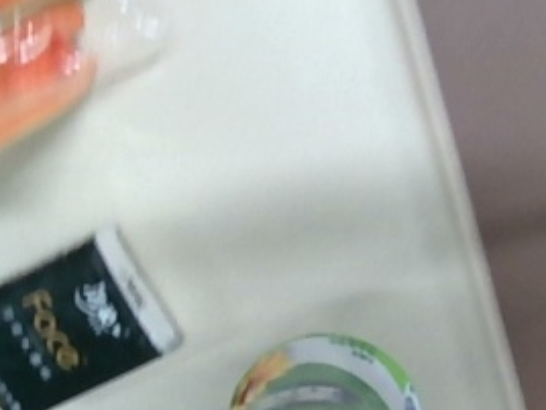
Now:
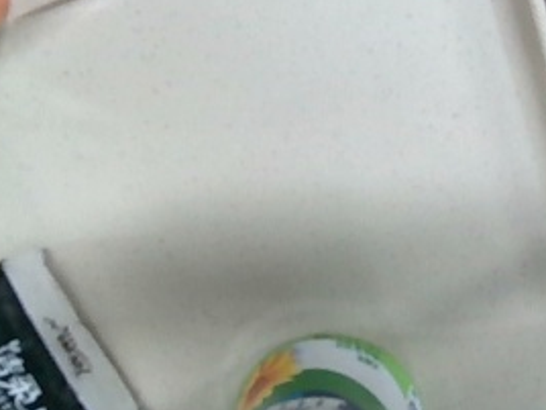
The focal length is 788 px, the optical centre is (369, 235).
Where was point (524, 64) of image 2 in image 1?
[425, 116]
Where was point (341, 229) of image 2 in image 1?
[307, 219]
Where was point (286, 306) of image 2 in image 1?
[271, 268]
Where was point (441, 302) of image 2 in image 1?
[371, 268]
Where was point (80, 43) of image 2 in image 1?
[141, 97]
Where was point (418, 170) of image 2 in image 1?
[357, 182]
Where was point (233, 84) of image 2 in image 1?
[238, 125]
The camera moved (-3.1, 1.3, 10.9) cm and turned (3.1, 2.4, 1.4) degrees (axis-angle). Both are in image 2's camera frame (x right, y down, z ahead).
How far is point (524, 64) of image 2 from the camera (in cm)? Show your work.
Match in image 1: (425, 116)
Lens distortion: small
Without the rotation = (425, 116) rotated by (-3.1, -2.4, -1.4) degrees = (389, 159)
Parallax in x = 389 - 524 = -135 px
Pixels from centre = 389 - 369 = 20 px
Depth = (focal length · move right - pixels from centre · move ahead) / parallax = (788 · (-3.1) - 20 · 10.9) / (-135) = (-2442.8 - 218) / (-135) = -2660.8 / (-135) = 19.7 cm
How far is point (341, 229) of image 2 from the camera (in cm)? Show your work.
Match in image 1: (307, 219)
Lens distortion: small
Without the rotation = (307, 219) rotated by (-3.1, -2.4, -1.4) degrees = (274, 264)
Parallax in x = 274 - 341 = -67 px
Pixels from centre = 274 - 369 = -95 px
Depth = (focal length · move right - pixels from centre · move ahead) / parallax = (788 · (-3.1) - (-95) · 10.9) / (-67) = (-2442.8 - (-1035.5)) / (-67) = -1407.3 / (-67) = 21.0 cm
